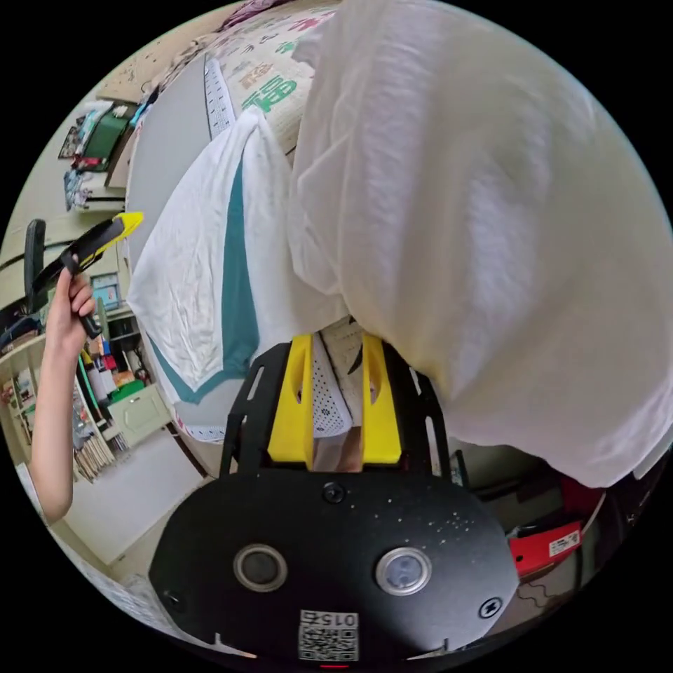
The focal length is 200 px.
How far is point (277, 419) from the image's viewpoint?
0.07 meters

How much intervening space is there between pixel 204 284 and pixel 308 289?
7.35 inches

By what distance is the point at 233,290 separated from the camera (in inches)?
9.61

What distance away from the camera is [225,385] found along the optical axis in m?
0.30

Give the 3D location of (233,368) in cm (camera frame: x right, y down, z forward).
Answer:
(-16.4, 4.2, 28.0)

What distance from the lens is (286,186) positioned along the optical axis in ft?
0.60

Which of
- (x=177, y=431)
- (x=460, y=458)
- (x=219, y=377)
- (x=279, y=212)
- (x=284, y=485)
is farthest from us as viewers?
(x=177, y=431)

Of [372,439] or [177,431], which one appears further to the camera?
[177,431]

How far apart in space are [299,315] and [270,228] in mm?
112

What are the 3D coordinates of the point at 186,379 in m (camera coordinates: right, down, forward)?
(-0.321, 0.081, 0.336)

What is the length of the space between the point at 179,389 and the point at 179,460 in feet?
8.11

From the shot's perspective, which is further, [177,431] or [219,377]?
[177,431]

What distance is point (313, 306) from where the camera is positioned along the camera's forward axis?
212 millimetres

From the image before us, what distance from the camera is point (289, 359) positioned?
0.10m

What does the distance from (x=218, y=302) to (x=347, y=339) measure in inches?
7.99

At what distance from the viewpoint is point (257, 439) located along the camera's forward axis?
0.204 ft

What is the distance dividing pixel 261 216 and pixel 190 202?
0.560ft

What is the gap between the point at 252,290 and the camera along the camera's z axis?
0.23 meters

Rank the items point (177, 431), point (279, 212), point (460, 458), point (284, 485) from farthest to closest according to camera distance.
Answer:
point (177, 431) > point (460, 458) > point (279, 212) > point (284, 485)

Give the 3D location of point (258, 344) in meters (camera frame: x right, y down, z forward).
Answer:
(-0.108, 0.005, 0.250)

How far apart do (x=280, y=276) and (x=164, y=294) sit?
0.973 feet

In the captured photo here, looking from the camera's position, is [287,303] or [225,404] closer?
[287,303]

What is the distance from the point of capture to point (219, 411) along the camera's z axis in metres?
0.33
